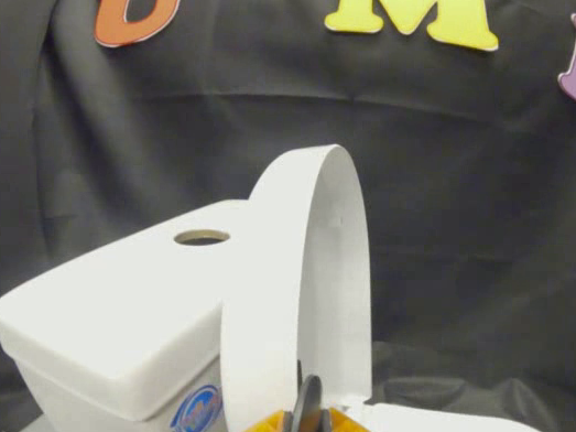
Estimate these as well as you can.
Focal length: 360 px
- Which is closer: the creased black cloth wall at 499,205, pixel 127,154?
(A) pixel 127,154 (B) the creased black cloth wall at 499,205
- (B) the creased black cloth wall at 499,205
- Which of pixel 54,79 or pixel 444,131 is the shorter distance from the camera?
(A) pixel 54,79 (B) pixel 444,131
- (B) pixel 444,131
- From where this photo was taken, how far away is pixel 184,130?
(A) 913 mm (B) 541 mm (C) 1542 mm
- (A) 913 mm
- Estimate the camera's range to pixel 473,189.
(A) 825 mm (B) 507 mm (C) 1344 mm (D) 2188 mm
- (A) 825 mm
